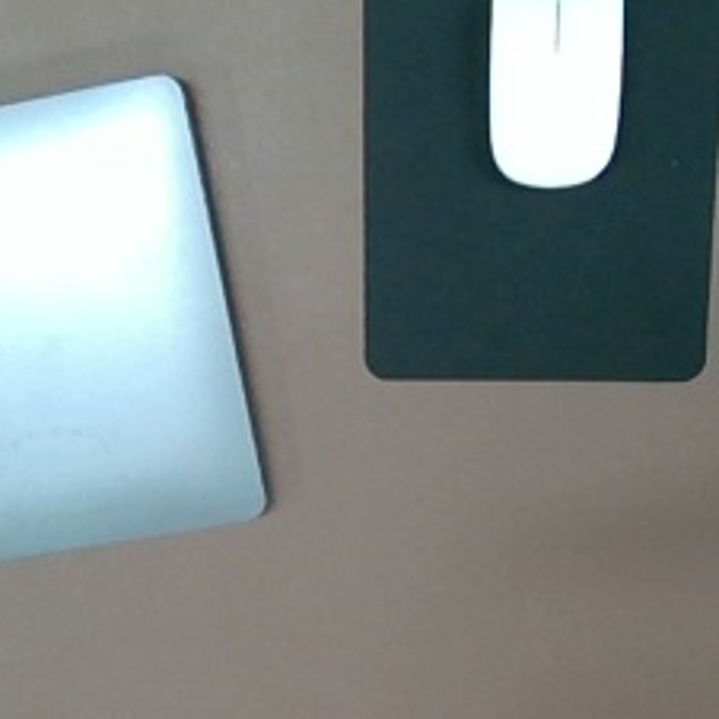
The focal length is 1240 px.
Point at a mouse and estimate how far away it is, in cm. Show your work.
Pixel: (555, 46)
Edge pixels: (491, 54), (621, 54)
Size in the image = 621 - 491 = 130 px
Actual size ≈ 5.8 cm
Depth = focal length · actual size / size in the image = 1240 · 5.8 / 130 = 55.3 cm
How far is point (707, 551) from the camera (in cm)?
62.2
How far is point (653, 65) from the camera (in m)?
0.564
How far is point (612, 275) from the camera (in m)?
0.589
